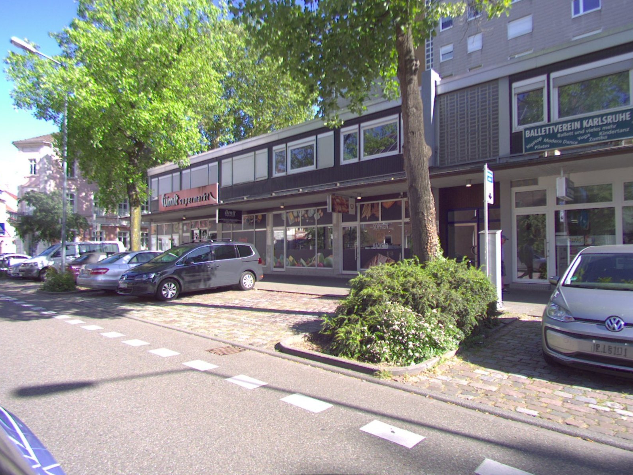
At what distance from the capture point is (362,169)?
54.5 feet

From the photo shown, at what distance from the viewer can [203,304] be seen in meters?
11.3

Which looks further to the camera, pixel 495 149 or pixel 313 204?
pixel 313 204

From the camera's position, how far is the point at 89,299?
42.5 feet

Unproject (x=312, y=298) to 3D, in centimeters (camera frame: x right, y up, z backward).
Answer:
(-11, -176, -1178)

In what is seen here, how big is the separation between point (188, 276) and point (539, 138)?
10.7 metres

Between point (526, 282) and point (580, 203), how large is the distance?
2.74 meters

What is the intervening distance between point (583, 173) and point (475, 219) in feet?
19.0

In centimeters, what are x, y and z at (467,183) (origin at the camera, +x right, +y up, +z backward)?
(510, 177, -1318)

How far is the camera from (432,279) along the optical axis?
616cm

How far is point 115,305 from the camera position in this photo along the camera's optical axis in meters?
11.5

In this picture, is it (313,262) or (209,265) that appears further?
(313,262)

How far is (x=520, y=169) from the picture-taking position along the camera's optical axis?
10.7 metres

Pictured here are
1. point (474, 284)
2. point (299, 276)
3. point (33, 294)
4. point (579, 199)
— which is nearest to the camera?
point (474, 284)

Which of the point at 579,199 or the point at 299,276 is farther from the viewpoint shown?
the point at 299,276

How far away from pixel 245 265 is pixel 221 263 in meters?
0.96

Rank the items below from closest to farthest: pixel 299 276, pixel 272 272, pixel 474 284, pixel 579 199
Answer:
pixel 474 284 → pixel 579 199 → pixel 299 276 → pixel 272 272

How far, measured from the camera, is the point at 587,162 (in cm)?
991

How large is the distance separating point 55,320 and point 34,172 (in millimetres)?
40025

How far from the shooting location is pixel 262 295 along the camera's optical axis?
516 inches

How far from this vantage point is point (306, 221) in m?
18.7

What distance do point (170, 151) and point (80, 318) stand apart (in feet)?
33.9

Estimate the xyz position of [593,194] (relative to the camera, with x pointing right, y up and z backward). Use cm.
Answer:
(854, 128, -1184)
